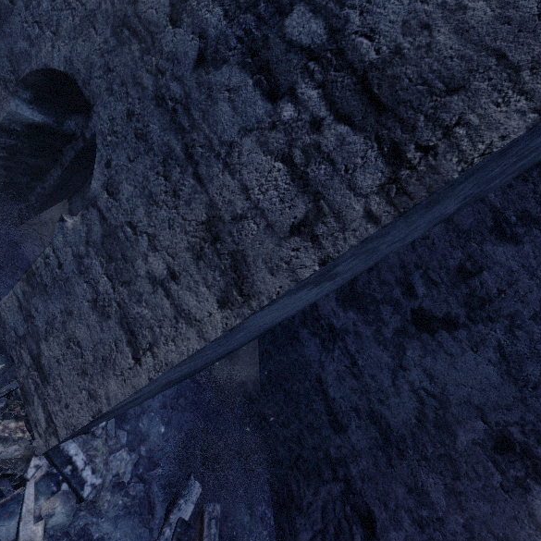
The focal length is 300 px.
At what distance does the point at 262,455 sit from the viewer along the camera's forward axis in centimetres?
389

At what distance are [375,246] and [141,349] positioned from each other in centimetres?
147

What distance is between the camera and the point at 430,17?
1143 millimetres

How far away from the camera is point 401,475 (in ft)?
10.5

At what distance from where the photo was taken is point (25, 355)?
214 cm

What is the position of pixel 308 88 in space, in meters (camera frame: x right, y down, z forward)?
(0.16, -0.79, 1.32)

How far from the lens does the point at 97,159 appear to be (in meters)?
1.82

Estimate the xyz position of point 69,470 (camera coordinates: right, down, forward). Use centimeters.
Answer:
(-153, 152, 215)

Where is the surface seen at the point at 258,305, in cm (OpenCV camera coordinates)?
(-6, 17, 141)

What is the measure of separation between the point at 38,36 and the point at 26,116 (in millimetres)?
570

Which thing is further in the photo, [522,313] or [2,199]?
[522,313]

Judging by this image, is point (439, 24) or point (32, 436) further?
point (32, 436)

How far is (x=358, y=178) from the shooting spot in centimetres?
124

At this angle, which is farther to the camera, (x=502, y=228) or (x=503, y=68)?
(x=502, y=228)

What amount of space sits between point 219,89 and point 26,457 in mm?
2728

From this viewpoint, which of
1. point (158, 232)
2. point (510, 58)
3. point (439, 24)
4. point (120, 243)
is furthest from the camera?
point (120, 243)

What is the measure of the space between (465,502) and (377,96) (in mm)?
3603

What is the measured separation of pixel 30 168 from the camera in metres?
2.71

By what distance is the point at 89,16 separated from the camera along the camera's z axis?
1.84 meters

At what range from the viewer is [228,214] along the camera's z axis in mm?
1468

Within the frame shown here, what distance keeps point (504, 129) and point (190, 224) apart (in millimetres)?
1344

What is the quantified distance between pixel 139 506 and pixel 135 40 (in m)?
3.55

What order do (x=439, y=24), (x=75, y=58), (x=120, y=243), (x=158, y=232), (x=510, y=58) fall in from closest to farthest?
(x=510, y=58) < (x=439, y=24) < (x=158, y=232) < (x=120, y=243) < (x=75, y=58)
